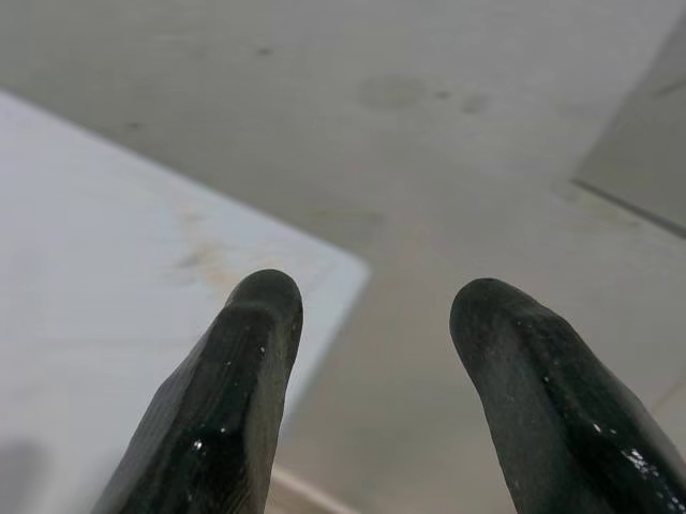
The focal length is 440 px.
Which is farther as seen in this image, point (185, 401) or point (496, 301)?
point (496, 301)

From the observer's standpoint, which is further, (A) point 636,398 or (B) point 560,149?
(B) point 560,149

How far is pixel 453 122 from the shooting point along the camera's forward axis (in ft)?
1.728

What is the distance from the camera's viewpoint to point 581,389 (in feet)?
0.204

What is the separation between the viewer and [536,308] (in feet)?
0.262

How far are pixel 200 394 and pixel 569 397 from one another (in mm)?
52

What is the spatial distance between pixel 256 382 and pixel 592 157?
1.792 feet

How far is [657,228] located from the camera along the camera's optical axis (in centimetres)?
51.3

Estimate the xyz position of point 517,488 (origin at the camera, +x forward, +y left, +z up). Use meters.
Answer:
(0.075, -0.030, -0.040)

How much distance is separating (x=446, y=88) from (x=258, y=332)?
0.511 m

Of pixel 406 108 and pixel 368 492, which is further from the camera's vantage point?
pixel 368 492

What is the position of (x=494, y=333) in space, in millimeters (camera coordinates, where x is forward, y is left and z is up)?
(84, -29, -14)

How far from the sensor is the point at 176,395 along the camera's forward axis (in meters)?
0.062

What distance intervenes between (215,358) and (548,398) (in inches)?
1.95

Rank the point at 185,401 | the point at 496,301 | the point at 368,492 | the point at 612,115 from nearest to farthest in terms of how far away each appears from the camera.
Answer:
the point at 185,401 < the point at 496,301 < the point at 612,115 < the point at 368,492

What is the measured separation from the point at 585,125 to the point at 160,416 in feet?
1.804

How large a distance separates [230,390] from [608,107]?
0.549 meters

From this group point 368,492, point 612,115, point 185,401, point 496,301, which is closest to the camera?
point 185,401

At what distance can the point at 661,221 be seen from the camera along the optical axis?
20.02 inches

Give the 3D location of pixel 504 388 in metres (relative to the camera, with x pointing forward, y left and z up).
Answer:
(0.079, -0.029, -0.024)

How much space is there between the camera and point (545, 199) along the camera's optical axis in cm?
53.3

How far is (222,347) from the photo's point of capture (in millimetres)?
66

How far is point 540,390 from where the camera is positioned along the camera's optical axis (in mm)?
65
